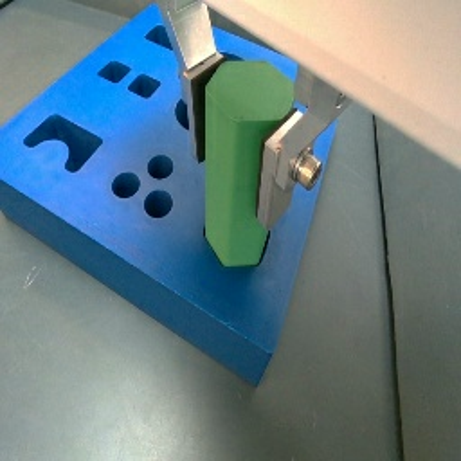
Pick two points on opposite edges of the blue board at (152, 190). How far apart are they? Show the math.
Actual span ≈ 23.1 cm
Edge pixels: (55, 82), (279, 331)
Apparent span = √((279 − 55)² + (331 − 82)²) = 335 px
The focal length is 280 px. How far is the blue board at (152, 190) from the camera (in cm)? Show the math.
Distance from the camera = focal length × actual span ÷ apparent span = 280 × 23.1 ÷ 335 = 19.3 cm
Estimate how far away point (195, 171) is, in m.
0.199
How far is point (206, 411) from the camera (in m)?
0.177
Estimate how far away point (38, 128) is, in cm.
21.0
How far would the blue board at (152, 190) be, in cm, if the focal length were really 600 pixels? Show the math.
Distance from the camera = focal length × actual span ÷ apparent span = 600 × 23.1 ÷ 335 = 41.4 cm
